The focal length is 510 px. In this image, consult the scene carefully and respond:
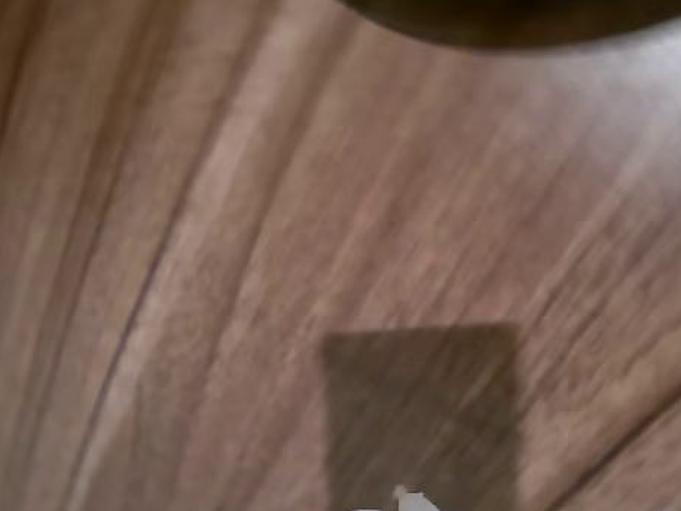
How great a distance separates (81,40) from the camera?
191 mm

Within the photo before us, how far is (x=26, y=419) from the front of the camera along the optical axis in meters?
0.22

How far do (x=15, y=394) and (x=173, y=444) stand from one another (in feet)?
0.29

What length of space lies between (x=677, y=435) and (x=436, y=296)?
6.6cm

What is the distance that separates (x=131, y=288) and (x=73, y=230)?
0.03 metres

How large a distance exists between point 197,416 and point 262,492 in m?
0.04

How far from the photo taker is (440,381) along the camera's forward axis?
0.14 metres

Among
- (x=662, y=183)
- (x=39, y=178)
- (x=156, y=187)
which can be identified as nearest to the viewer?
(x=662, y=183)

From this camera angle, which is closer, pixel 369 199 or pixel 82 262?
pixel 369 199

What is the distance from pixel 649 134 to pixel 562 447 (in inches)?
3.04

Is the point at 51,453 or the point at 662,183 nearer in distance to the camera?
the point at 662,183

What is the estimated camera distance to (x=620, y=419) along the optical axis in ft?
0.40

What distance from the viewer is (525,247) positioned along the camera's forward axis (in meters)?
0.13

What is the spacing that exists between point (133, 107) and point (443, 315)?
0.412 ft

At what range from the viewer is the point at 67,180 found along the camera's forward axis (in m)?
0.20

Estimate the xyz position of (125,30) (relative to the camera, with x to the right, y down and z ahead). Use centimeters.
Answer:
(-7.1, -7.3, 18.2)

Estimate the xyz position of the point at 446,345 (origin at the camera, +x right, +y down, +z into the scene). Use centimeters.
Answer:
(2.9, 2.5, 14.0)

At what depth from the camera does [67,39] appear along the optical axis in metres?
0.19

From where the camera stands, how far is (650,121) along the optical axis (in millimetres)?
121

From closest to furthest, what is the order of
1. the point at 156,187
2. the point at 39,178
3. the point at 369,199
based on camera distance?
the point at 369,199 < the point at 156,187 < the point at 39,178

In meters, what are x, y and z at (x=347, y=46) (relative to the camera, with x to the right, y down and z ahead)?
(0.002, -0.056, 0.150)

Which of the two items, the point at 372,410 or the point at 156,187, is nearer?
the point at 372,410

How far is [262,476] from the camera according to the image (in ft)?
0.55
